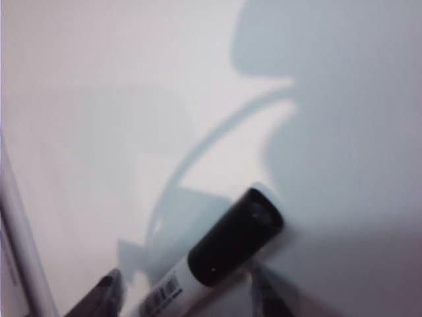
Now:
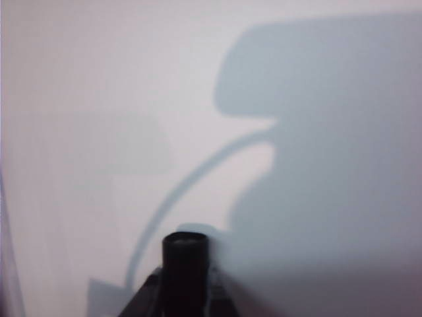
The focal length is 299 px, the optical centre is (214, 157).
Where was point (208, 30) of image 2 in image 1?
out of view
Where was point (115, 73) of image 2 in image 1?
out of view
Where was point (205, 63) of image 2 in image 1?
out of view
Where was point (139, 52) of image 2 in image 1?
out of view
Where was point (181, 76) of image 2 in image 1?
out of view
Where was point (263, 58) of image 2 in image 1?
out of view
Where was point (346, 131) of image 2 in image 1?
out of view
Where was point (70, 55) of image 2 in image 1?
out of view
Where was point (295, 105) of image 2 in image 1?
out of view
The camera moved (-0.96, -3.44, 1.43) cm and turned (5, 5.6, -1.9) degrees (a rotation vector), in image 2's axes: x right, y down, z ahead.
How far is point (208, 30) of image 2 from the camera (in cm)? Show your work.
In image 1: out of view, so can't triangulate
Estimated depth ≈ 8.7 cm
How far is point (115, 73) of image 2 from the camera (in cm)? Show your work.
In image 1: out of view, so can't triangulate
Estimated depth ≈ 9.9 cm
